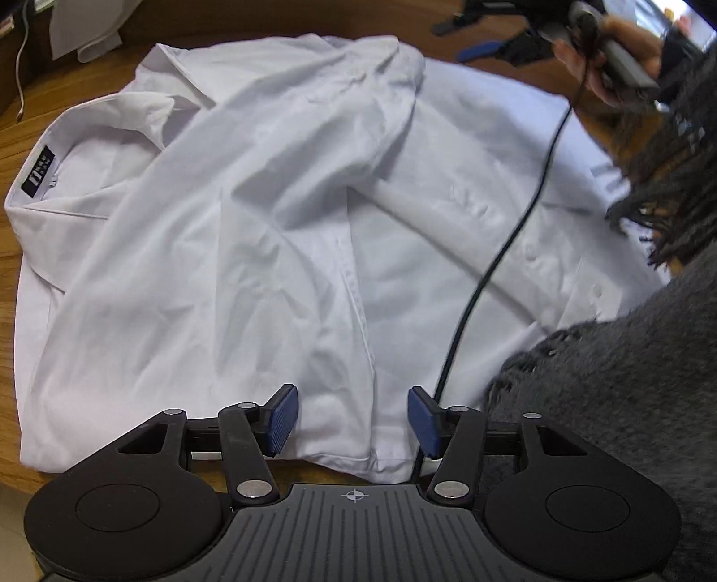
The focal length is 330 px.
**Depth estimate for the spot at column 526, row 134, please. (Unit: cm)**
Around 33.1cm.

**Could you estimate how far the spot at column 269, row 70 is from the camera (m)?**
Its depth is about 0.263m.

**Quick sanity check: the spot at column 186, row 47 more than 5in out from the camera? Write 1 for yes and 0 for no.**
1

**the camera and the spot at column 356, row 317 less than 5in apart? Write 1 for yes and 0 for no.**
0

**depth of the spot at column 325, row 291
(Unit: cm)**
19.0cm.

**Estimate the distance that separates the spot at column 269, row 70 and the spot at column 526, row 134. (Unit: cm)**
It's about 30.1cm.

